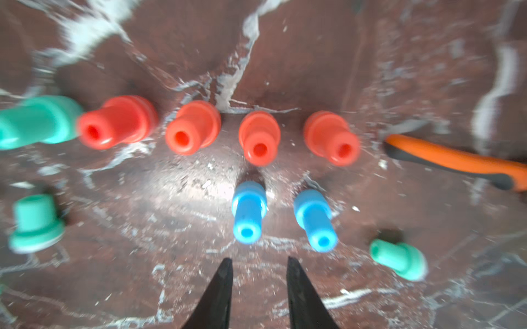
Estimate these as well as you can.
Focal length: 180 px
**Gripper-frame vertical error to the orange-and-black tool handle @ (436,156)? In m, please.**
The gripper should go 0.038m up.

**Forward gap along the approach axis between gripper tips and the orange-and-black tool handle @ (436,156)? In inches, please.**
That'd be 1.7in.

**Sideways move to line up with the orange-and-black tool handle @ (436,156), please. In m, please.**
Estimate: 0.111m right.

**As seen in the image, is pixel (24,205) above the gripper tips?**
Yes.

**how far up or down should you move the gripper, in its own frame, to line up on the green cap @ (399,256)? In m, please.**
It's 0.047m down.

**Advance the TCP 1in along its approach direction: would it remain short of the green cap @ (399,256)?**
Yes

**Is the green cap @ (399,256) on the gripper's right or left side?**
Right, no doubt.

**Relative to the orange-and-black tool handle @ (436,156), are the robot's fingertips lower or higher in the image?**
In the image, the robot's fingertips appear lower than the orange-and-black tool handle @ (436,156).

